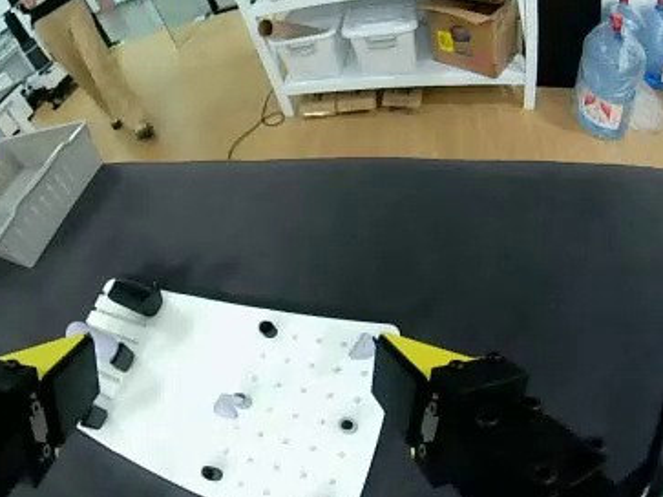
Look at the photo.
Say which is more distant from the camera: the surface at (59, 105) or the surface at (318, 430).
As for the surface at (59, 105) and the surface at (318, 430), the farther away is the surface at (59, 105).
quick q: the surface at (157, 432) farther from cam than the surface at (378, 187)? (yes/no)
no
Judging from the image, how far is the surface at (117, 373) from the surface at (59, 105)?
The vector from the surface at (117, 373) to the surface at (59, 105) has a length of 381.2cm.
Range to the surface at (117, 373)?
The camera is separated from the surface at (117, 373) by 29.6cm.
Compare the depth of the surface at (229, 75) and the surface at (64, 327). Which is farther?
Checking the surface at (229, 75) against the surface at (64, 327), the farther from the camera turns out to be the surface at (229, 75).
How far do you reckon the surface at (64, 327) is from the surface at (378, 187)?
The estimated distance from the surface at (378, 187) to the surface at (64, 327) is 36.8cm.
